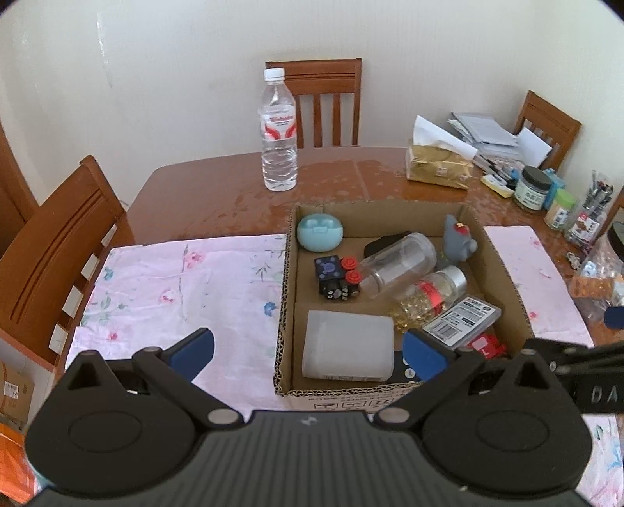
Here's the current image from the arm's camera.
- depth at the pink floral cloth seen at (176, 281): 378 mm.
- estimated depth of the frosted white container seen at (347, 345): 254 mm.
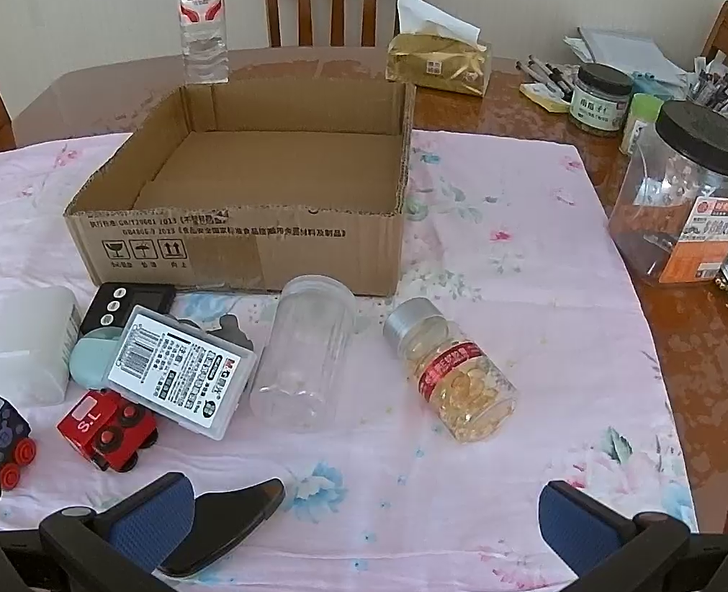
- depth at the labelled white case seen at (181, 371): 297 mm.
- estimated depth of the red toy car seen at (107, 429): 288 mm.
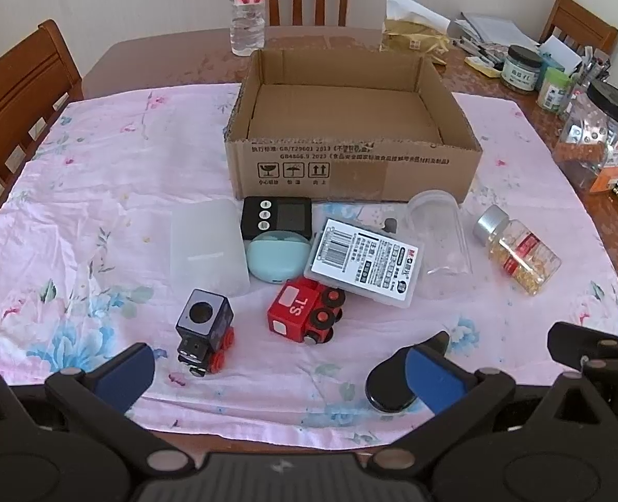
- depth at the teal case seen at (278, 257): 328 mm.
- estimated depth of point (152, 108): 506 mm.
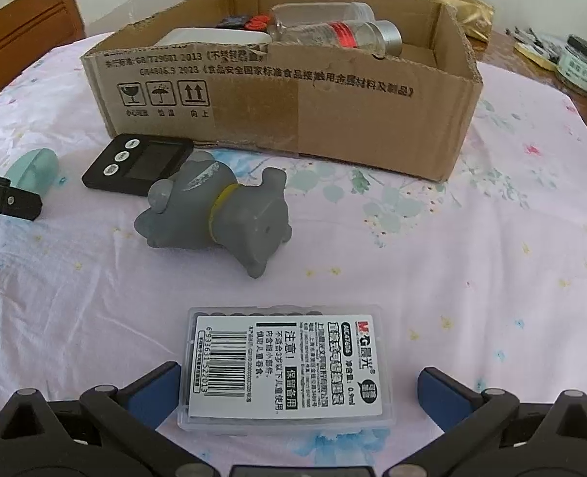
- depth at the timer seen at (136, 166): 220 mm.
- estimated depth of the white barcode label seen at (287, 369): 138 mm.
